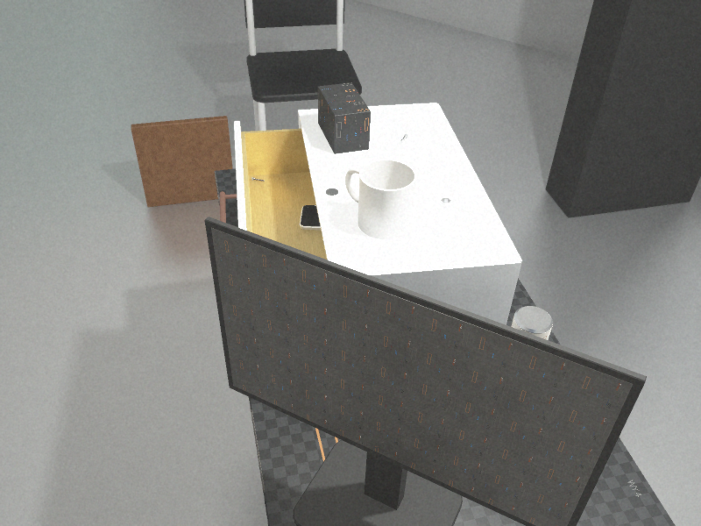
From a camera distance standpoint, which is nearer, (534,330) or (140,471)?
(534,330)

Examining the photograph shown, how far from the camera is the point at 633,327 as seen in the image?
235.0cm

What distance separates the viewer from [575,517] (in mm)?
796

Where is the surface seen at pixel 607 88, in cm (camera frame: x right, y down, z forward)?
(93.7, -63.4, 244.6)

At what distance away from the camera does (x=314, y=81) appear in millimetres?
2719

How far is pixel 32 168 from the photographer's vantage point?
9.903 feet

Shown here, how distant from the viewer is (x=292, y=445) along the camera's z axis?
1094 mm

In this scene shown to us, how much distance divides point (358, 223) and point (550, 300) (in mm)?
1561

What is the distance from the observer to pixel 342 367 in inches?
33.19

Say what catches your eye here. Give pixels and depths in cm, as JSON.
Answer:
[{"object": "box", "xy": [343, 117], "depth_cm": 119.6}]

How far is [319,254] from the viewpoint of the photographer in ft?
4.038

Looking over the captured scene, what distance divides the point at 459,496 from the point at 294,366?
35.0 centimetres

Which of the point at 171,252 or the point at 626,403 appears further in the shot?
the point at 171,252

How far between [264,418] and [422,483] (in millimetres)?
286

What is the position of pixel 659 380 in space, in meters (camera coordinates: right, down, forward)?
(0.998, 0.381, 2.169)

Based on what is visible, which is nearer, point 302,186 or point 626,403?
point 626,403

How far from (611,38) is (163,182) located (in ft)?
5.886

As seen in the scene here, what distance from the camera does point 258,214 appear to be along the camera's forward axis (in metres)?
1.320
